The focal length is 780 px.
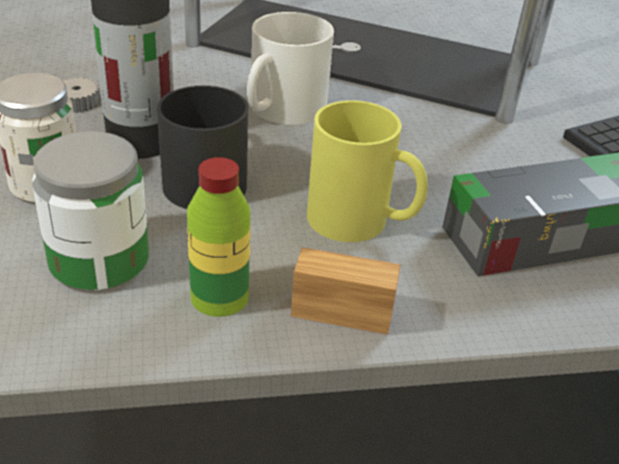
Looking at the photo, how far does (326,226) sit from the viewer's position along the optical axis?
73.3cm

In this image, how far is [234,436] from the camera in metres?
1.493

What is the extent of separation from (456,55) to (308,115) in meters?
0.272

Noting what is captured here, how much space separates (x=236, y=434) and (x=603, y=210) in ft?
3.205

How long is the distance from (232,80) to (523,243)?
0.445 metres

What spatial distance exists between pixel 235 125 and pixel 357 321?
0.709 ft

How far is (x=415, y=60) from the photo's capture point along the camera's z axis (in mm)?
1036

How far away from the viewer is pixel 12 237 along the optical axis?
710mm

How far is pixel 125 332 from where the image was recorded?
62.6 cm

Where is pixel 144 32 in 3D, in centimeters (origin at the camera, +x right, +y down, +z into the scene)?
(-15.8, -19.1, 74.1)

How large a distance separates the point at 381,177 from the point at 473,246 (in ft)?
0.340

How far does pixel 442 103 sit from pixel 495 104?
63 millimetres

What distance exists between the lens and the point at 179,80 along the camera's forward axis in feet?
3.175

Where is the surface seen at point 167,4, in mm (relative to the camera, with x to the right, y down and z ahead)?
(-138, -221, 751)

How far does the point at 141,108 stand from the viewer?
788 mm

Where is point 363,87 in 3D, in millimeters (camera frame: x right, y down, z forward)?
(67, -181, 982)

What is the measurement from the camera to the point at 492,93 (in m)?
0.975

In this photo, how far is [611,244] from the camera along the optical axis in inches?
29.11
